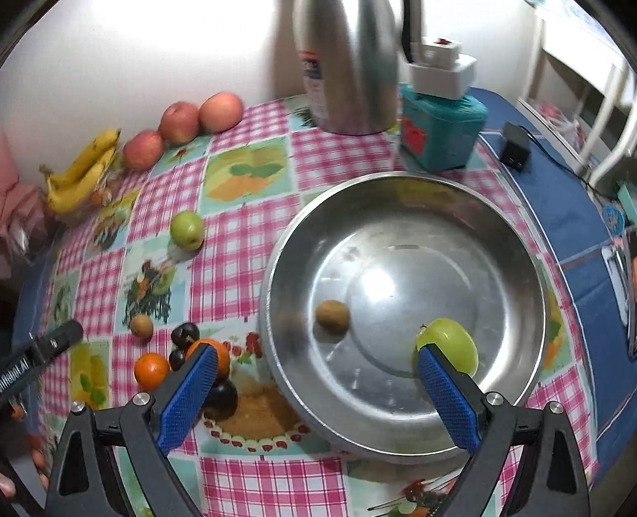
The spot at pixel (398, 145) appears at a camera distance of 28 cm.
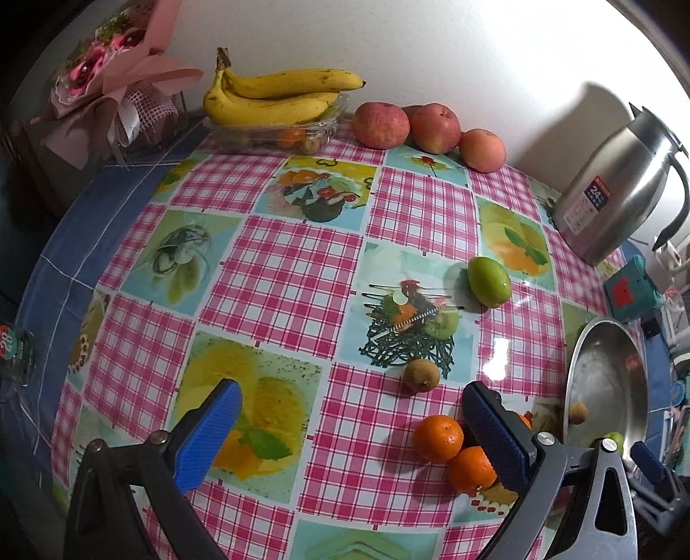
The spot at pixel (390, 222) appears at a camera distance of 26 cm.
